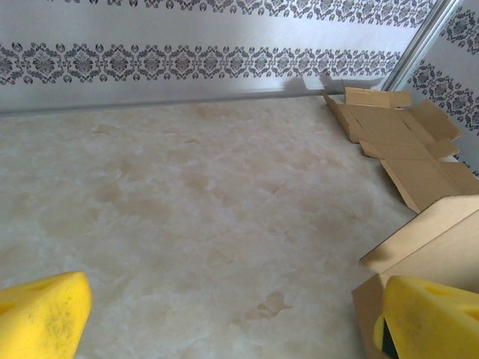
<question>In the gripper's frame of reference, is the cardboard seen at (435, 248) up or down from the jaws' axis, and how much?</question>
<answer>down: 11.4 cm</answer>
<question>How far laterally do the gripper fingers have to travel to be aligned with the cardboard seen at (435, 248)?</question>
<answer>right: 19.7 cm</answer>
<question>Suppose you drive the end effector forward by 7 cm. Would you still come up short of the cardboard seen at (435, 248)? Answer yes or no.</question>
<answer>yes</answer>
